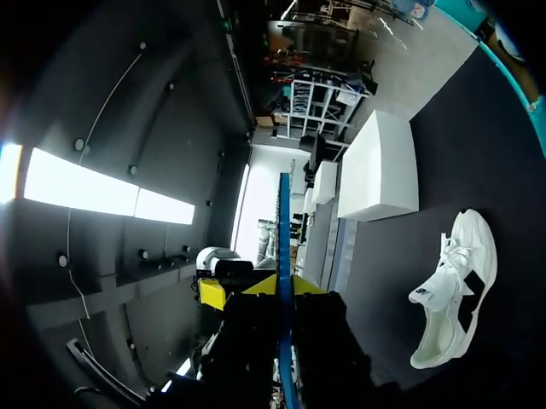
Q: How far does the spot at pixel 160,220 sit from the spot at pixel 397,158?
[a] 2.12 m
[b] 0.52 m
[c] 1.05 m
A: a
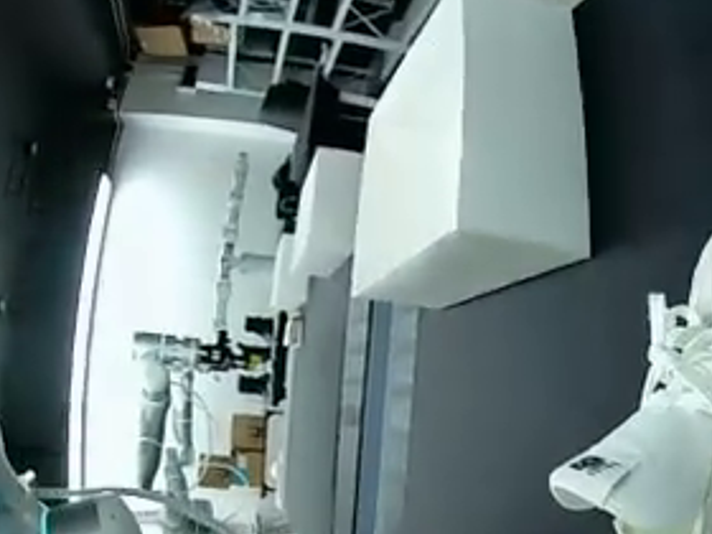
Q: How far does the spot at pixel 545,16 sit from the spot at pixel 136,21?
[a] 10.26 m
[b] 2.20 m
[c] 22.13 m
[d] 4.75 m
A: d
